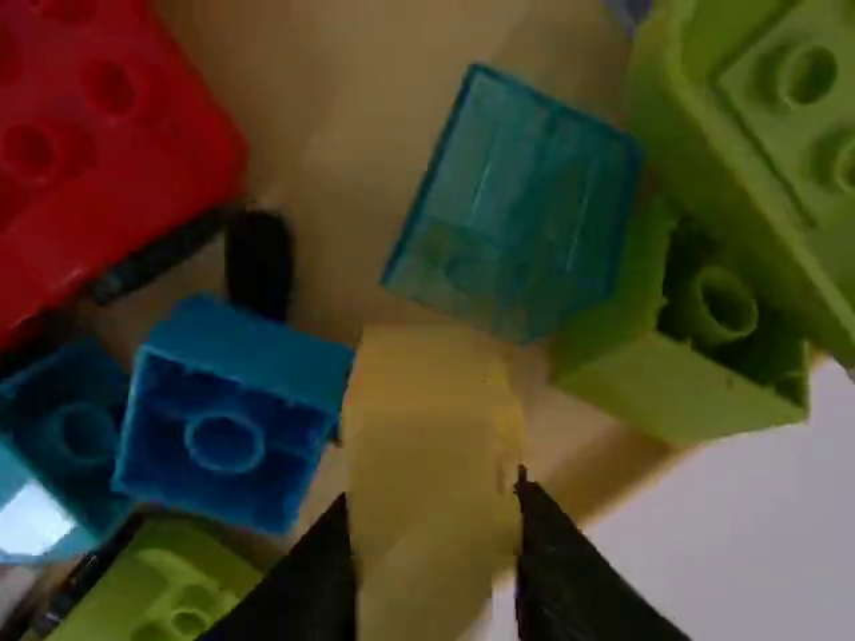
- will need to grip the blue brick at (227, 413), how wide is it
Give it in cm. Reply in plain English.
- The physical width of the blue brick at (227, 413) comes out to 3.3 centimeters.
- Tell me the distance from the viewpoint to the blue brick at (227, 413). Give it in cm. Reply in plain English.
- The blue brick at (227, 413) sits 8.5 centimeters from the camera.
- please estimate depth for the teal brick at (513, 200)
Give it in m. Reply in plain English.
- In this image, the depth of the teal brick at (513, 200) is roughly 0.084 meters.
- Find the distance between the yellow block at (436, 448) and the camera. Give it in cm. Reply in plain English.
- Seen from the camera, the yellow block at (436, 448) lies at a depth of 6.8 centimeters.
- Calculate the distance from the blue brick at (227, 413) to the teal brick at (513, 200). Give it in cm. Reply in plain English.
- The distance separating the blue brick at (227, 413) and the teal brick at (513, 200) is roughly 5.8 centimeters.
